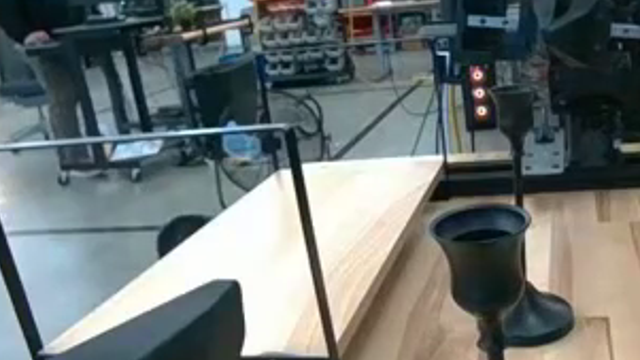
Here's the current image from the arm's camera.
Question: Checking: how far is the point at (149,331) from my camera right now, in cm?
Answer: 8.9 centimeters

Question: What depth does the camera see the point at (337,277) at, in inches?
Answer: 24.8 inches

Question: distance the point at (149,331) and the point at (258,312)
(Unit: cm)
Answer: 45.7 centimeters

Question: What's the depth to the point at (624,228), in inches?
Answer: 27.5 inches

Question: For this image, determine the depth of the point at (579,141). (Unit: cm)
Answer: 82.3 centimeters

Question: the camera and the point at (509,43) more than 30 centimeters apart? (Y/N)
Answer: Y

